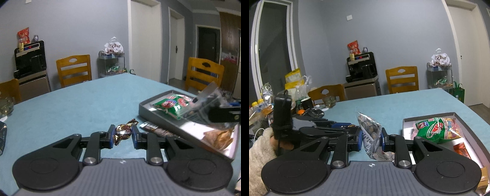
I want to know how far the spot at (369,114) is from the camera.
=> 0.54m
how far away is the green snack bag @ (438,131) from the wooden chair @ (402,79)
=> 1.27m
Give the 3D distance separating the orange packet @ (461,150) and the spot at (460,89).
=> 1.56m
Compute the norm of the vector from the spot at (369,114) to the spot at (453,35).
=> 1.75m
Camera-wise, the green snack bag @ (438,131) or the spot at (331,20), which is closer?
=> the green snack bag @ (438,131)
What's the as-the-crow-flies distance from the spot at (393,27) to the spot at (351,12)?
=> 0.73m
